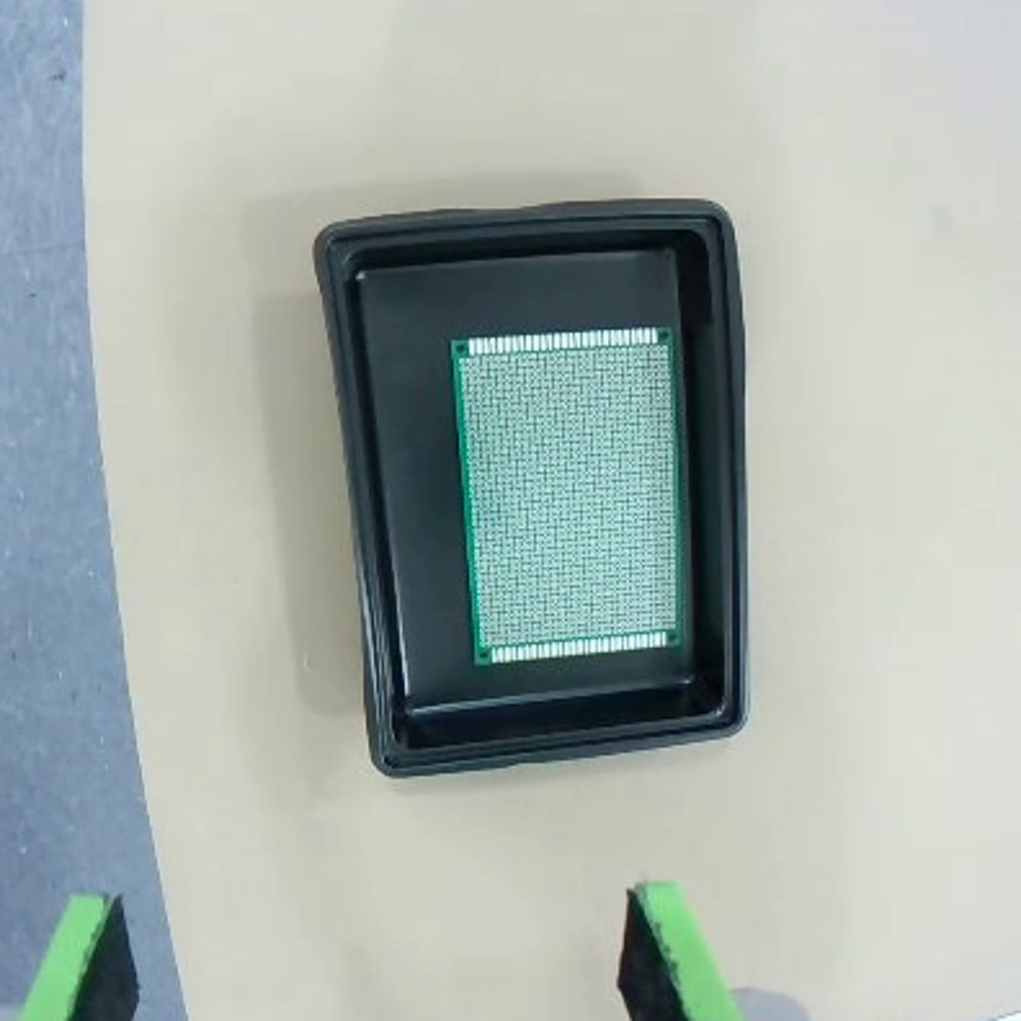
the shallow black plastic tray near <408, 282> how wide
5.2in

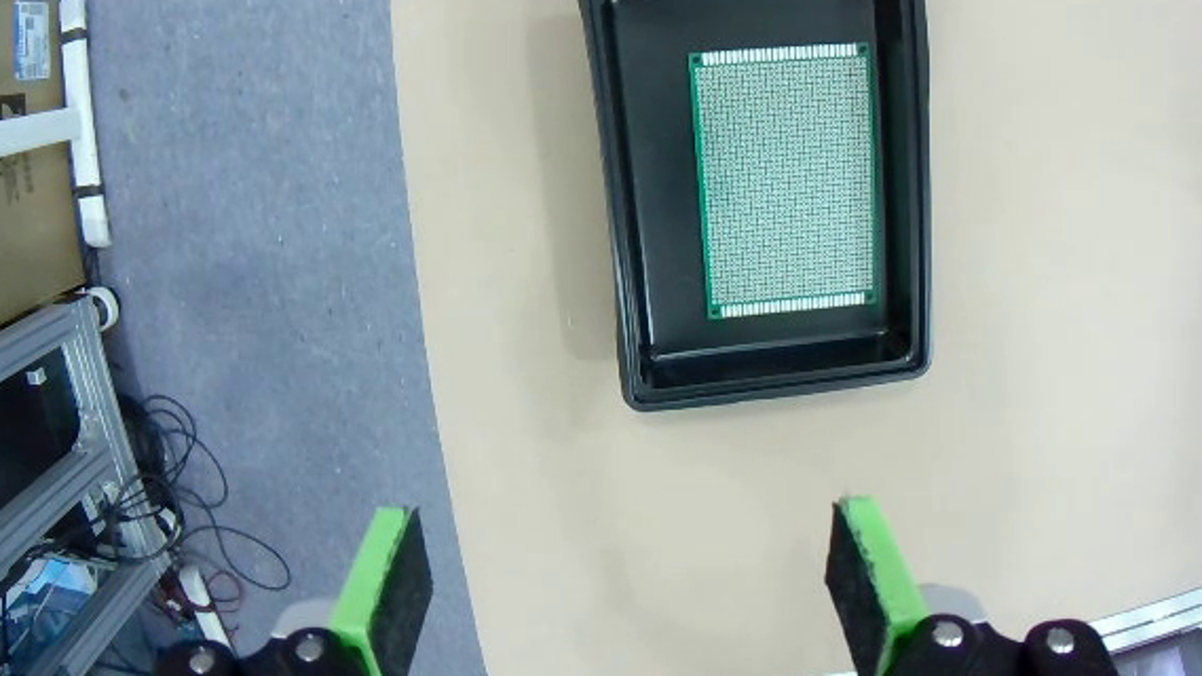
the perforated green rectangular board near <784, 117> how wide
3.1in

